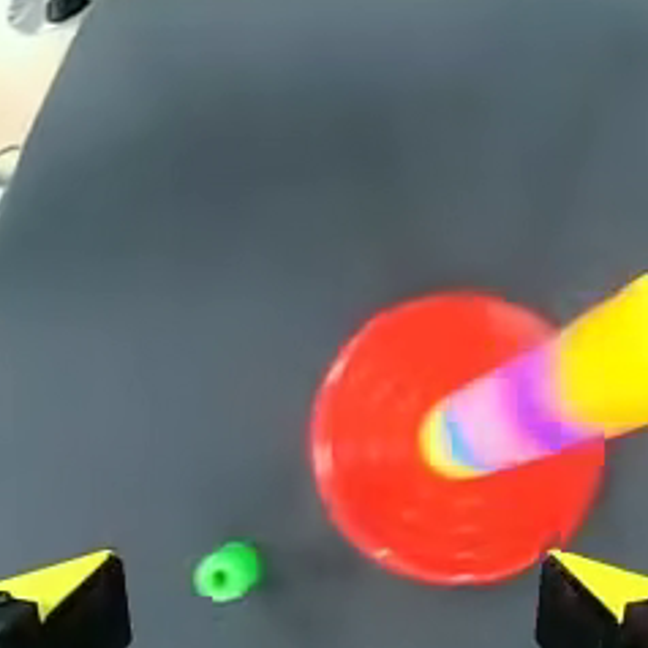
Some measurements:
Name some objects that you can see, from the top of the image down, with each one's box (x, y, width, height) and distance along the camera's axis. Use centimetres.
- red plate: [310, 291, 294, 294], 31.2 cm
- small green object: [193, 542, 68, 62], 27.6 cm

